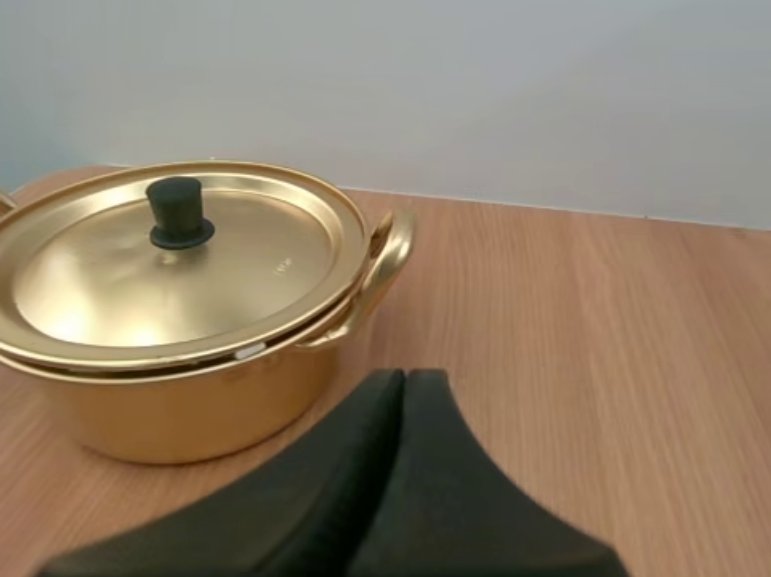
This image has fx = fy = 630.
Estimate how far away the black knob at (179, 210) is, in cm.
26.2
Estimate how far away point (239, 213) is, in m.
0.291
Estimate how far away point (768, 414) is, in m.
0.316
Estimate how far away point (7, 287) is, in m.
0.236
